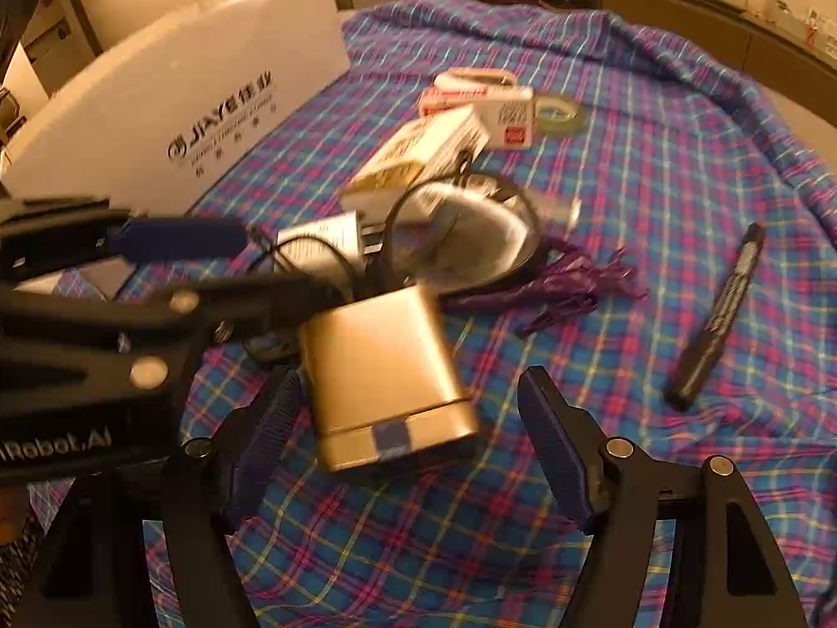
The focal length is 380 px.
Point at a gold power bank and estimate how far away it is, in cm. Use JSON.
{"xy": [383, 378], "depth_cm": 10.2}
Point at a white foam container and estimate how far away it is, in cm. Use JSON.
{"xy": [185, 98], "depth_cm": 20.3}
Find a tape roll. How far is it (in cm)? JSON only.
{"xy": [561, 114], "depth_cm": 23.6}
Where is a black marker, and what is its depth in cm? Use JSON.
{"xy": [718, 313], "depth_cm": 13.2}
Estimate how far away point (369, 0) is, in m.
1.389
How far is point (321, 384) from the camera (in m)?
0.103
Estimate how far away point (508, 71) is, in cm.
29.9
